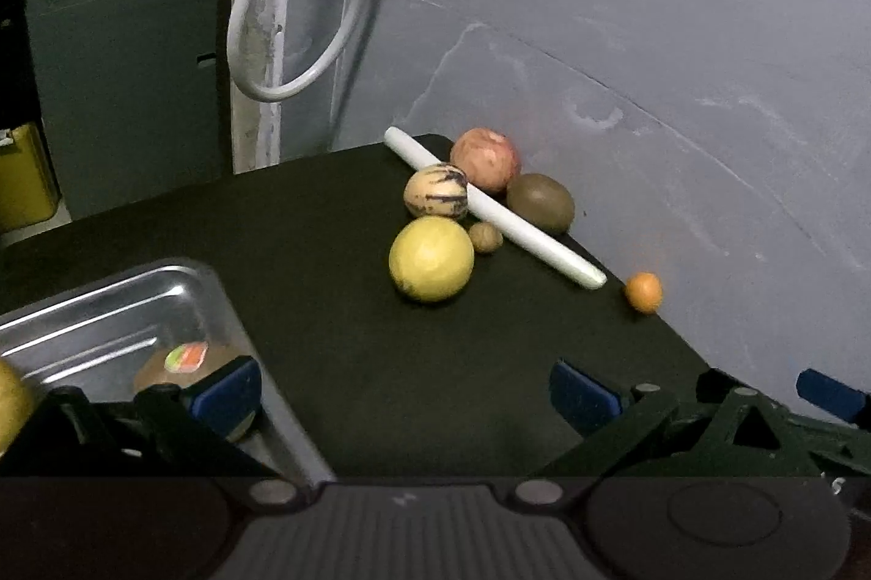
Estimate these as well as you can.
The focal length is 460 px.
Q: which of the striped melon at x=437, y=191 and the yellow lemon at x=431, y=258 does the camera see from farther away
A: striped melon
Q: Which of the metal tray at x=96, y=310 and the brown kiwi at x=541, y=201 is at the greater distance from the camera?
A: brown kiwi
Q: Which has more distance from the camera: the stickered kiwi at x=188, y=365 or the small brown fruit at x=486, y=237?
A: small brown fruit
Q: So which is further, the red apple at x=486, y=160 or the small orange at x=643, y=292?
A: red apple
